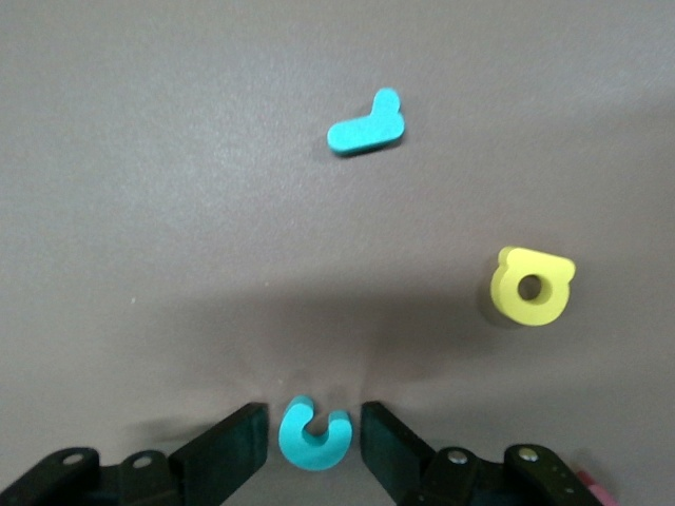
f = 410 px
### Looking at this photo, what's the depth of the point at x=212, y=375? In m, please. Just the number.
0.142

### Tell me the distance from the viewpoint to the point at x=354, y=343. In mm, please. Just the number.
143

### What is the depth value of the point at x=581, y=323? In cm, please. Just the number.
14.5

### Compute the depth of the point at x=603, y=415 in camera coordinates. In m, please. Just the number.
0.147

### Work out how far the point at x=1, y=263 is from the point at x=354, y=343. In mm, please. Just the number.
124

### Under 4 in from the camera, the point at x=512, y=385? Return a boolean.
false

